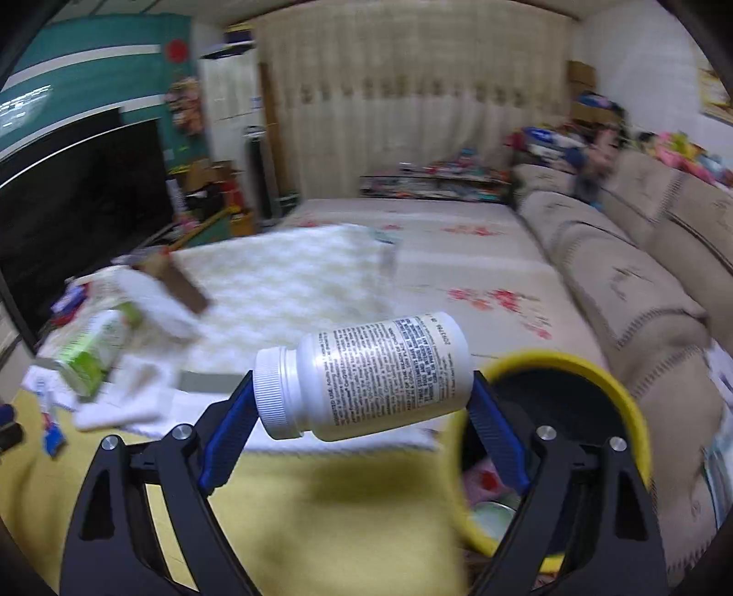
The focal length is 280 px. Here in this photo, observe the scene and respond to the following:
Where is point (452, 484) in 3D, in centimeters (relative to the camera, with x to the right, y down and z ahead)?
(6.1, 12.6, 15.5)

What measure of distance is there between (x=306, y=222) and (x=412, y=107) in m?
1.52

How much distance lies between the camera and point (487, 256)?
1.41 meters

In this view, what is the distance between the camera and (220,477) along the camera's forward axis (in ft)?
0.20

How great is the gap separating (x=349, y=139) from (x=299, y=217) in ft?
3.31

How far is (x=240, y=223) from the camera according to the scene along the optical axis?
2.11m

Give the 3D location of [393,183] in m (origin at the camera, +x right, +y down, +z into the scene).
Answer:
(0.269, -1.051, 2.372)

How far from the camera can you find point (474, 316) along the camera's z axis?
1026mm

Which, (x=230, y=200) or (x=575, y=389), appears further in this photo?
(x=230, y=200)

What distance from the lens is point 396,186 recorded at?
7.683 ft

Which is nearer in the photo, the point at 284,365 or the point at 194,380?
the point at 284,365

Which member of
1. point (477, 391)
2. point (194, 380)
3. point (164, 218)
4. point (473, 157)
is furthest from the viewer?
point (473, 157)

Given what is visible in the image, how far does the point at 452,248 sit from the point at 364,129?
1.68 m

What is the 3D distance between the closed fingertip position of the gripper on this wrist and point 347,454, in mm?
75

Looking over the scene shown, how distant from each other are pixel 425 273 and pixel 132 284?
1.20m

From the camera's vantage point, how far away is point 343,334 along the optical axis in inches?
4.38

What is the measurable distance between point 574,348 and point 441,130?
226.9 cm

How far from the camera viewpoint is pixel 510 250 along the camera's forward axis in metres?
1.45

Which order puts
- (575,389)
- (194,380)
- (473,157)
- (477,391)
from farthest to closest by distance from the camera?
(473,157), (575,389), (194,380), (477,391)

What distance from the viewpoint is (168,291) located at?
0.25 meters

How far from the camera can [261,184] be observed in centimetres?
217.8

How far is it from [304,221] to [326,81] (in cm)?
147.2

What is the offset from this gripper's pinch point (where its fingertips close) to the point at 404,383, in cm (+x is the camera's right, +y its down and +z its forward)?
(1.4, -0.6, -2.8)

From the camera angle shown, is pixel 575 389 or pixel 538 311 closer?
pixel 575 389

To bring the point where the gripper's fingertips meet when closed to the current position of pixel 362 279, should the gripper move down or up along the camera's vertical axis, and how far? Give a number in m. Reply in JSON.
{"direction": "up", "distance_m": 0.060}

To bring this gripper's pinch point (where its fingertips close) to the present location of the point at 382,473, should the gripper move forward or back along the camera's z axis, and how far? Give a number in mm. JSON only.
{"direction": "forward", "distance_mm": 24}

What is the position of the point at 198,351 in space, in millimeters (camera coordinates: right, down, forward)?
(-167, 51, 247)
